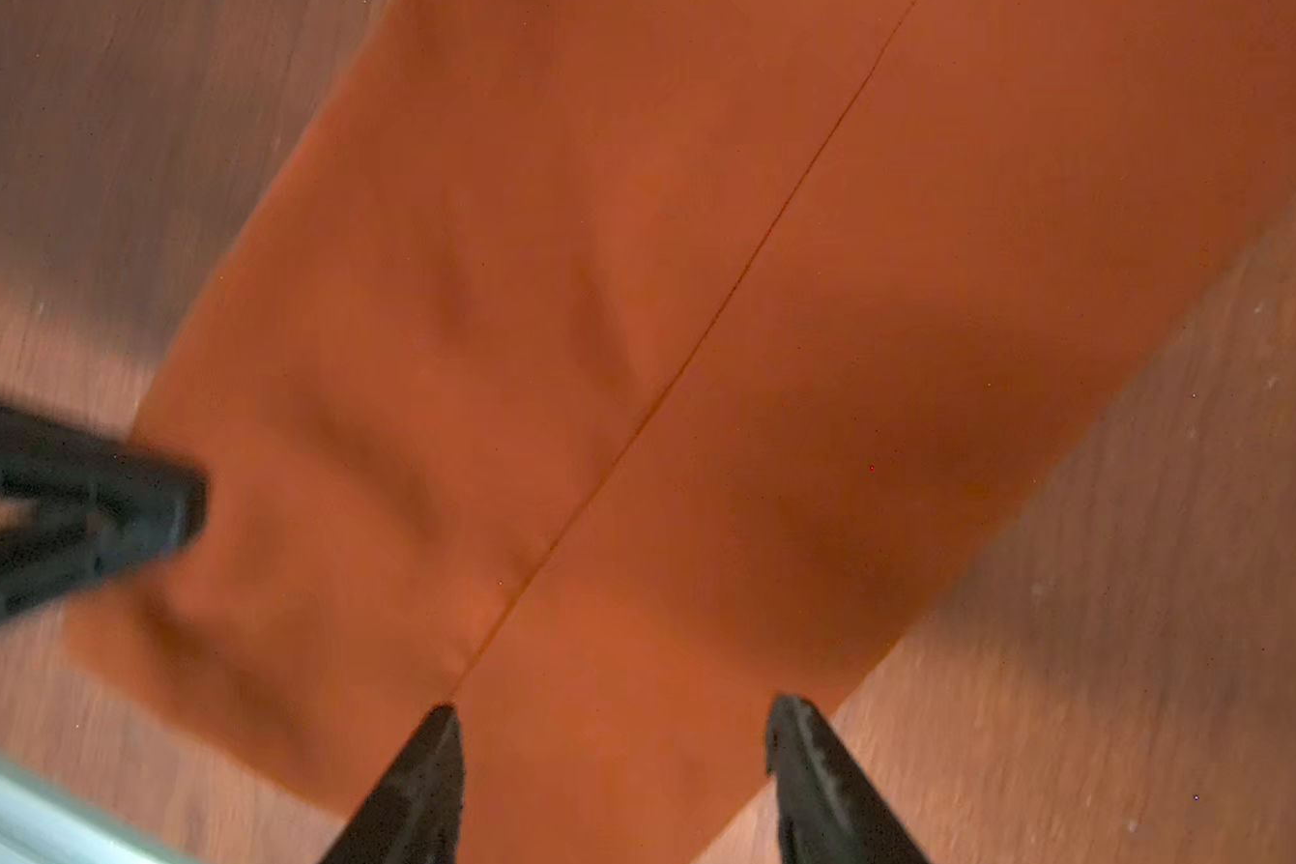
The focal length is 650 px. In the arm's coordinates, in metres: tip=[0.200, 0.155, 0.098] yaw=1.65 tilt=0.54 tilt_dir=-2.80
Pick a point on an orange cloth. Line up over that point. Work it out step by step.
Orange cloth: pixel (803, 135)
Going straight down, the gripper lands at: (689, 594)
Error right in the picture ≈ 0.032 m
Error up in the picture ≈ 0.120 m
Picture right, in the arm's axes = (cos(yaw), sin(yaw)) = (cos(1.65), sin(1.65)) = (-0.079, 0.997)
Picture up, in the arm's axes = (-sin(yaw), cos(yaw)) = (-0.997, -0.079)
Move = error right × picture right + error up × picture up = 0.032 × (-0.079, 0.997) + 0.120 × (-0.997, -0.079) = (-0.122, 0.022) m
New position = tip + move = (0.200, 0.155) + (-0.122, 0.022) = (0.078, 0.177) m
Distance to move = √((-0.122)² + 0.022²) = 0.124 m
Already lined up (within 0.02 m)? 0.124 ≥ 0.02, so no
